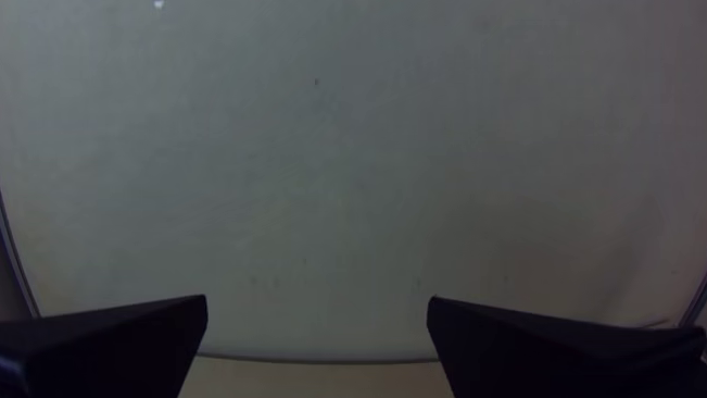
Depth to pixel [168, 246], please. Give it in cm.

43.3 centimeters.

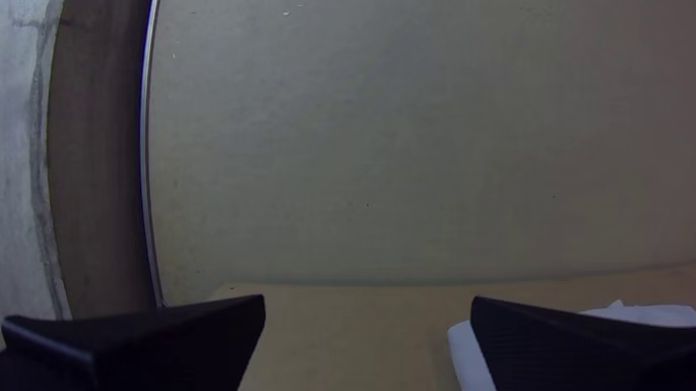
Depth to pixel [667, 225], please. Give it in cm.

52.3 centimeters.

